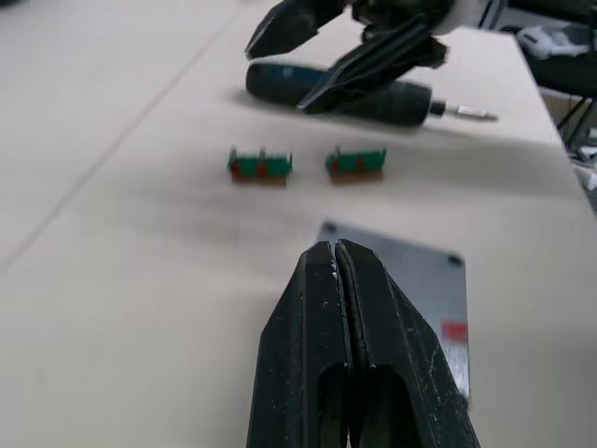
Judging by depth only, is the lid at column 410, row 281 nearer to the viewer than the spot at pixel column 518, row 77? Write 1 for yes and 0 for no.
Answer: 1
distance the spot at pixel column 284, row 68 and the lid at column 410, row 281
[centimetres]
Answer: 25.1 cm
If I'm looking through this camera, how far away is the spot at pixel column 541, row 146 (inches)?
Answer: 14.1 in
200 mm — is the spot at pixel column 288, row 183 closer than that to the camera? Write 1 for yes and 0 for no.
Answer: 0
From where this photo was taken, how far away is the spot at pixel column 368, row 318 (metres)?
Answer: 0.063 m
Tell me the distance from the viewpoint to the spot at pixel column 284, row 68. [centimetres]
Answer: 34.0 cm
